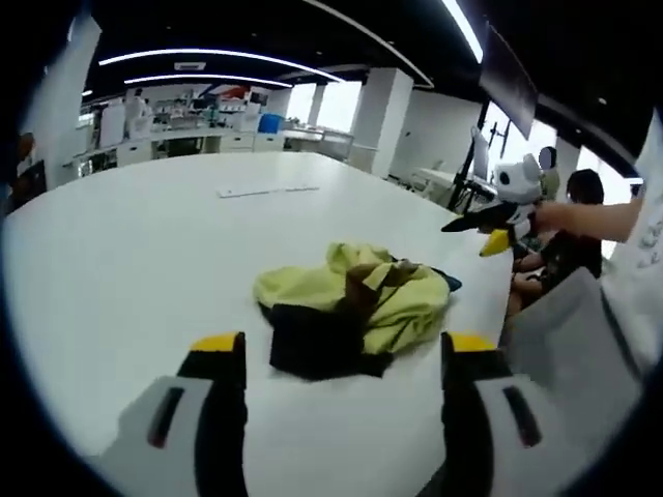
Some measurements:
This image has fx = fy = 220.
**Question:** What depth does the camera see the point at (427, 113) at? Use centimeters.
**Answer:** 442.6 cm

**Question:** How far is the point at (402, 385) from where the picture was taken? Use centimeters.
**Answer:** 17.2 cm

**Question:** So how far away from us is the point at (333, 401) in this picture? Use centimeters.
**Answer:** 14.9 cm

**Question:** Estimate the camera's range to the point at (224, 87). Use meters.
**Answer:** 4.687 m

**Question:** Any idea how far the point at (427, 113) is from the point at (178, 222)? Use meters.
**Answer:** 5.713 m

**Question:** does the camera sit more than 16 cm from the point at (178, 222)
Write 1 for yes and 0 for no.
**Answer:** 1

